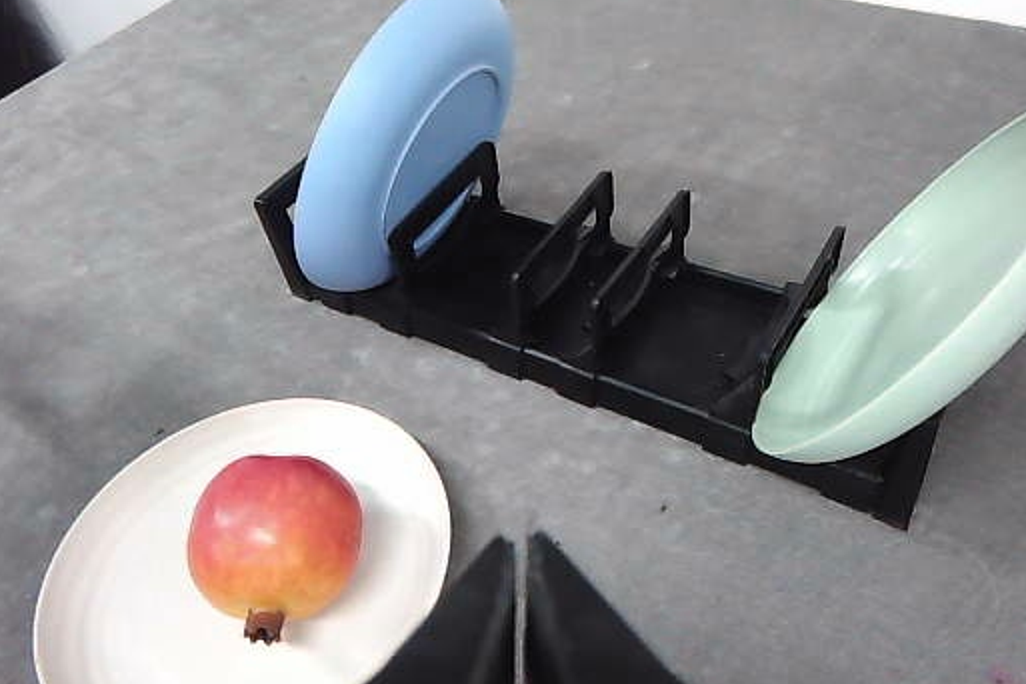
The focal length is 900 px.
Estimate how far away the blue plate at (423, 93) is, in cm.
50.5
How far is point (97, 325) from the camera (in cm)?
61.2
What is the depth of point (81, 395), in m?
0.567
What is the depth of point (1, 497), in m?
0.518
